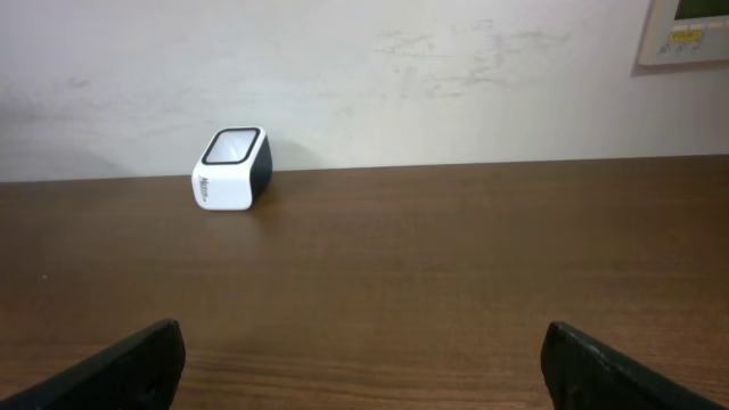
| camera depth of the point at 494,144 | 598 mm |
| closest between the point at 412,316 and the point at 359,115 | the point at 412,316 |
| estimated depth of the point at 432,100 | 575 mm |
